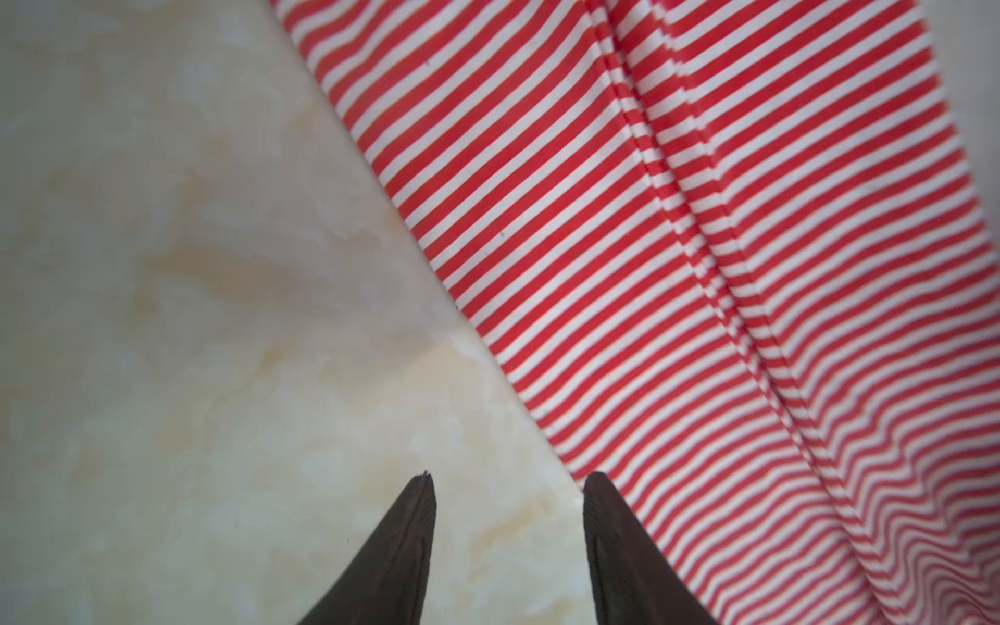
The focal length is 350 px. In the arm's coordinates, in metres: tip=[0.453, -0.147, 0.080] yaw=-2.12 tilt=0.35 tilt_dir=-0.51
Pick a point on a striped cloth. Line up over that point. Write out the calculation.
Striped cloth: at (678, 185)
Where the gripper would land: (504, 407)
Error right in the picture ≈ 0.071 m
Error up in the picture ≈ 0.089 m
Picture right, in the arm's axes = (cos(yaw), sin(yaw)) = (cos(-2.12), sin(-2.12)) = (-0.522, -0.853)
Picture up, in the arm's axes = (-sin(yaw), cos(yaw)) = (0.853, -0.522)
Move = error right × picture right + error up × picture up = 0.071 × (-0.522, -0.853) + 0.089 × (0.853, -0.522) = (0.039, -0.107) m
Goal = tip + move = (0.453, -0.147) + (0.039, -0.107) = (0.492, -0.254) m
Length of the move = √(0.039² + (-0.107)²) = 0.114 m
Lined up to begin with (within 0.02 m)? 0.114 ≥ 0.02, so no
